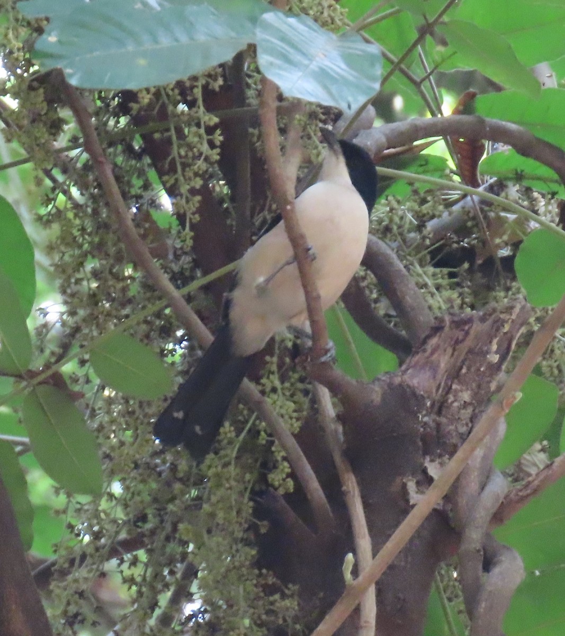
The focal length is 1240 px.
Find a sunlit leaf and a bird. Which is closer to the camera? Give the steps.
Sunlit leaf: at (62, 441), depth ≈ 61.6 cm
Bird: at (278, 290), depth ≈ 75.9 cm
Depths: 61.6 < 75.9
Closer to the camera: sunlit leaf
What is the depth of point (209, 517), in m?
0.638
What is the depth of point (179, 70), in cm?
49.5
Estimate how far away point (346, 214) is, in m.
0.734
